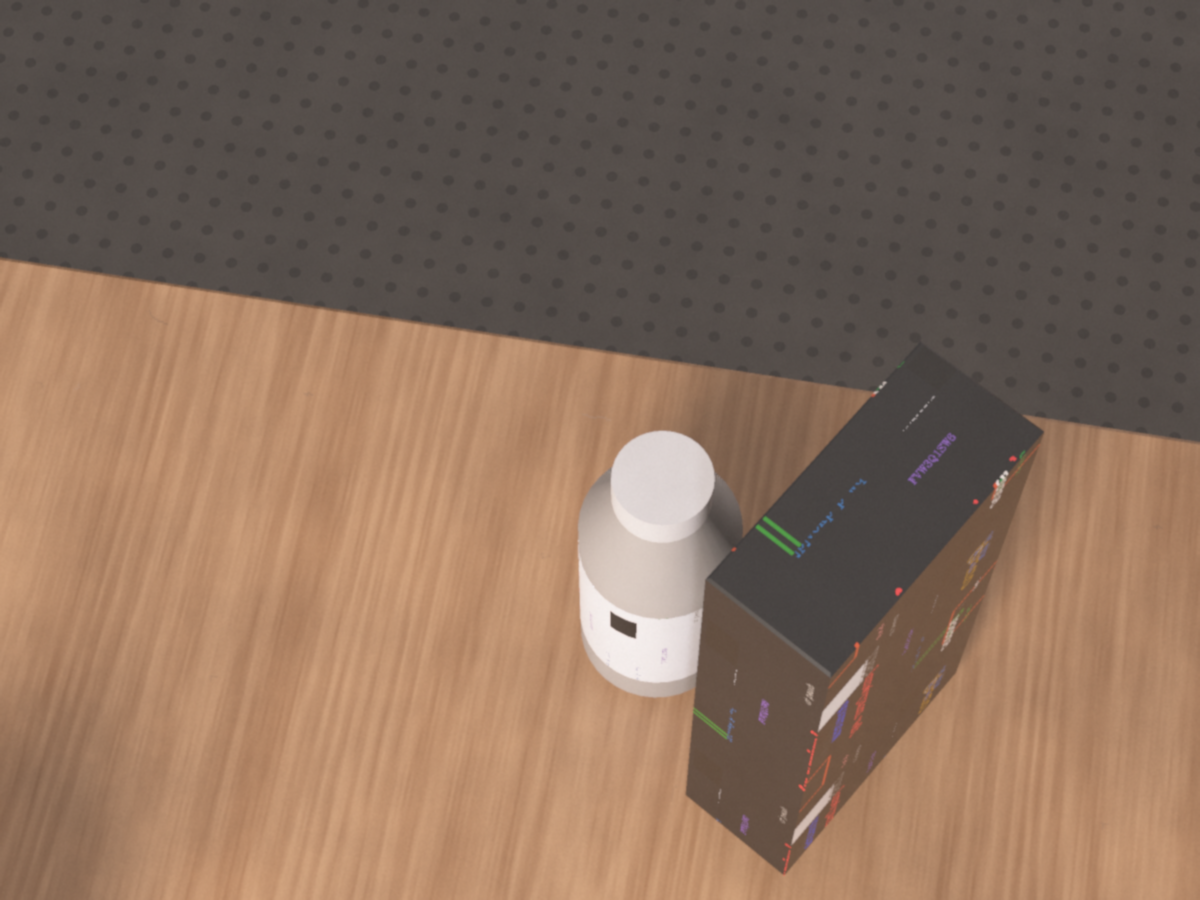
The vector from the bottle at <652, 561> to the box at <851, 603> has a length of 114 mm.
The range from the camera to the bottle at <652, 561> is 752 mm.
Of the surface at <583, 152> and the box at <851, 603>, the more remote from the camera is the surface at <583, 152>.
Checking the surface at <847, 782> against the surface at <800, 578>, the one with less depth is the surface at <800, 578>.
The distance from the camera to the surface at <1111, 638> comes out to 848 mm.
The camera sees the surface at <982, 556> at a depth of 723 mm.
The range from the camera to the surface at <938, 860> is 817 mm.
